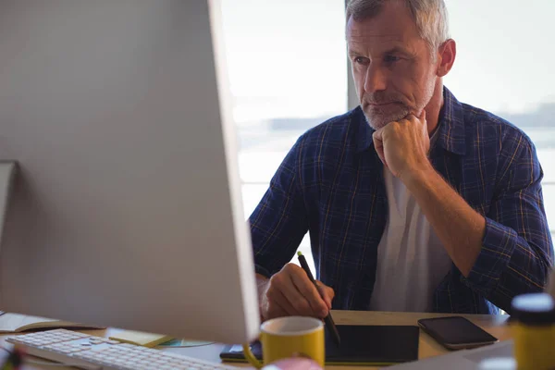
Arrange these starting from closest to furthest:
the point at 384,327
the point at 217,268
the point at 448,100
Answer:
1. the point at 217,268
2. the point at 384,327
3. the point at 448,100

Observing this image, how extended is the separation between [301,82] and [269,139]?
42 cm

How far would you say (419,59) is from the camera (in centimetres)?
153

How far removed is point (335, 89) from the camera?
2.85m

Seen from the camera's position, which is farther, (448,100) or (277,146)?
(277,146)

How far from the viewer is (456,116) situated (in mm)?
1593

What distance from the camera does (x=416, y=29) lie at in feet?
4.93

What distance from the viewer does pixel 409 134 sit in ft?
4.80

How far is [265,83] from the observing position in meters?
3.06

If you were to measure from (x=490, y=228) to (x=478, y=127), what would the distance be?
0.42 m

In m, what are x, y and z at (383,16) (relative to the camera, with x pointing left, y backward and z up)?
(-0.28, -1.47, 0.45)

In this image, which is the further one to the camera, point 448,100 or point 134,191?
point 448,100

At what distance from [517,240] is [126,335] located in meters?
0.85

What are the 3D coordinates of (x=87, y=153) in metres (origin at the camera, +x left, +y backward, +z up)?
(0.23, -0.69, 0.04)

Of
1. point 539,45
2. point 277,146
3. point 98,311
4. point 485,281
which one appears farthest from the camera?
point 277,146

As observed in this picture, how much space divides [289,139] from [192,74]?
8.53 ft

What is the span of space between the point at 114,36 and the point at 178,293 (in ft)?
1.00

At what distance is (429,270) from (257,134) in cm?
192

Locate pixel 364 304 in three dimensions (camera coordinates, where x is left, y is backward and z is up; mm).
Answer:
(-233, -1486, -319)

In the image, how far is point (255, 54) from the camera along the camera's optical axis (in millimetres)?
3008

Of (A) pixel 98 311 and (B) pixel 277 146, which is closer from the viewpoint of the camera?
(A) pixel 98 311

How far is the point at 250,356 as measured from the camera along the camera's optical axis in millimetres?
800

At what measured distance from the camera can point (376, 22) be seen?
4.85ft
